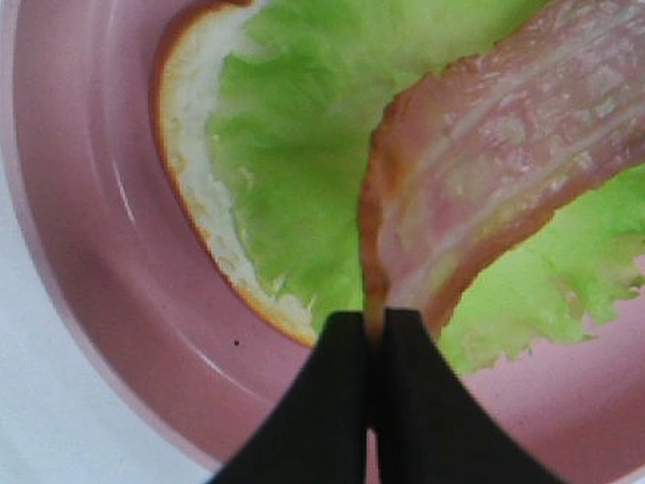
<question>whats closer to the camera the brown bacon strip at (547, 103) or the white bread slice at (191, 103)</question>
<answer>the brown bacon strip</answer>
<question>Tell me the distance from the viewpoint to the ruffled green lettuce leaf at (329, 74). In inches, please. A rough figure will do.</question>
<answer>6 in</answer>
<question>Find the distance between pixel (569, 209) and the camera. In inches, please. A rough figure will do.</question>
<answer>7 in</answer>
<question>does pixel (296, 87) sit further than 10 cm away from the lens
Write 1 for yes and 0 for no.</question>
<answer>1</answer>
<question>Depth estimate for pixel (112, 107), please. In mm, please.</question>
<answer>175 mm</answer>
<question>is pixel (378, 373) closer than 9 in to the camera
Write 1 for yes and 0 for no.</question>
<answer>1</answer>
